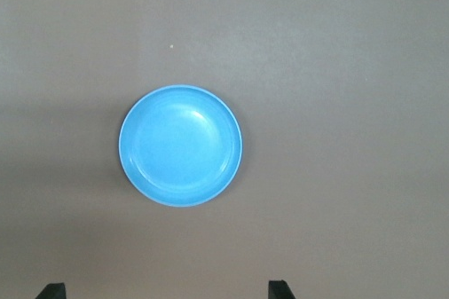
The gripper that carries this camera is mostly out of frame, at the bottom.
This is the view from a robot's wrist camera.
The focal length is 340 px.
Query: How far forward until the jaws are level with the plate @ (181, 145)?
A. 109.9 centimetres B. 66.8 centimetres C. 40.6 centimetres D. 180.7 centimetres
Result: C
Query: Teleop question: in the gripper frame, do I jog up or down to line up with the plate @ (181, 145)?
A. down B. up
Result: B
